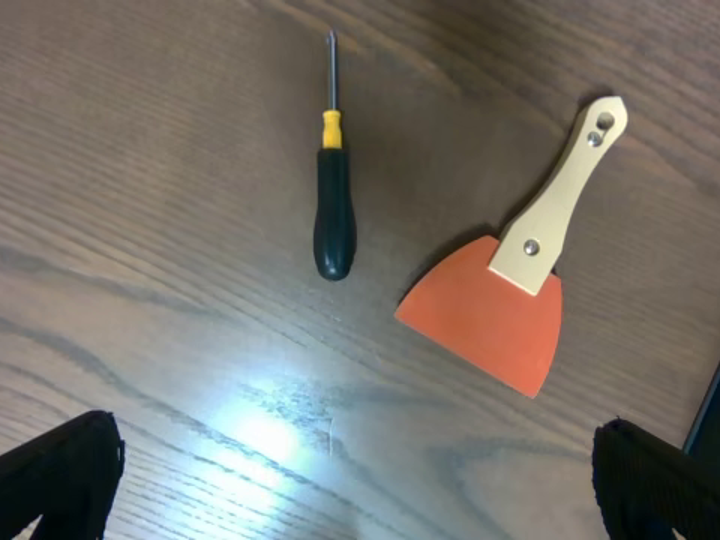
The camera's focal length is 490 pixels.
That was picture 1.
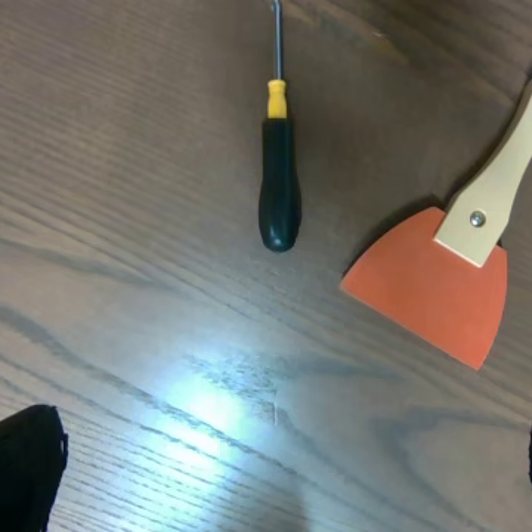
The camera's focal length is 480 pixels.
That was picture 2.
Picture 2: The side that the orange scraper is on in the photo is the right.
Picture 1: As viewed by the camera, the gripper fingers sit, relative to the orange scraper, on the left.
